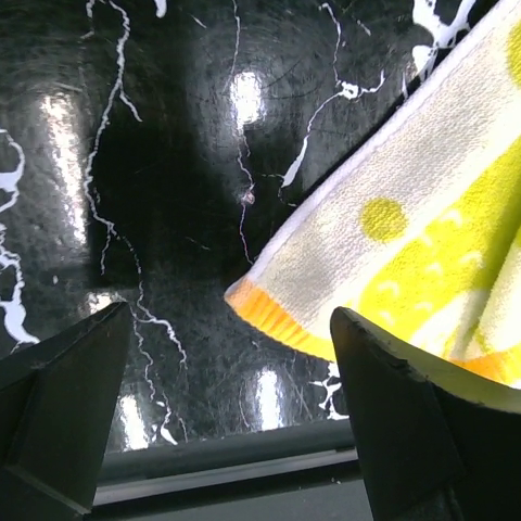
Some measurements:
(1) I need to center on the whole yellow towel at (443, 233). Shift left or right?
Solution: right
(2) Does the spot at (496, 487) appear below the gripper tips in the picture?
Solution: yes
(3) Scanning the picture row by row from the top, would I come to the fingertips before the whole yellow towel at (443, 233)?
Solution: no
